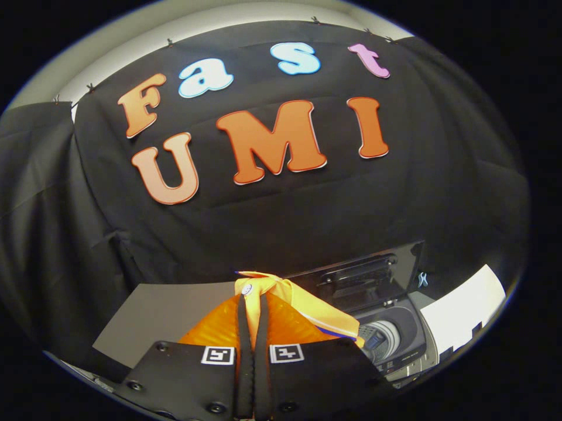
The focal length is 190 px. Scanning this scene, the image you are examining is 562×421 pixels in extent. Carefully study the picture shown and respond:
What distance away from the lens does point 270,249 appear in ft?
2.86

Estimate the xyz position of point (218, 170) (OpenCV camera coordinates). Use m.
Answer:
(-0.238, -0.179, 0.683)

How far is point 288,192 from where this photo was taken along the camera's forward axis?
761 millimetres

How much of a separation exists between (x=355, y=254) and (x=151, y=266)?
113.1 centimetres

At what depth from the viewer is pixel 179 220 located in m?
0.76

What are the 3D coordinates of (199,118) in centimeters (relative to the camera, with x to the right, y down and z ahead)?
(-29.6, -40.9, 59.0)

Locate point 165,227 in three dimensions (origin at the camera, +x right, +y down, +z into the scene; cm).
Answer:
(-53.8, 9.0, 76.7)

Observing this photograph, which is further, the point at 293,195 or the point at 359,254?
the point at 359,254

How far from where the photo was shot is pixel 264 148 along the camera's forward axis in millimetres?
670

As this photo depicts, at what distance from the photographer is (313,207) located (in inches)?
31.65

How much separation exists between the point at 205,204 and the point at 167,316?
1.721ft

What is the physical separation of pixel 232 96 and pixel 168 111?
0.885ft

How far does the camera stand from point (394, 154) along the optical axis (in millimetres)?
743

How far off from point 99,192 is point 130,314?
70.4 centimetres

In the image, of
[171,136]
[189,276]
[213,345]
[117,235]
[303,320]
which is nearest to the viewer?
[213,345]

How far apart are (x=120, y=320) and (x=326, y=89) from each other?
4.108 ft

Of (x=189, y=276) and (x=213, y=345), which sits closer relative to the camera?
(x=213, y=345)

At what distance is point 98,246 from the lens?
0.54 metres

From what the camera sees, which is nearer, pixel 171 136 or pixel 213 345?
pixel 213 345

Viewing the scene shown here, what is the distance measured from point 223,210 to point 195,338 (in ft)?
2.38

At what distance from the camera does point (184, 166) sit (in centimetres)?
65.5

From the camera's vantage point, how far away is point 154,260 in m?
0.83

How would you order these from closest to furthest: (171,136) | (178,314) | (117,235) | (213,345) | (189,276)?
(213,345) → (178,314) → (171,136) → (117,235) → (189,276)
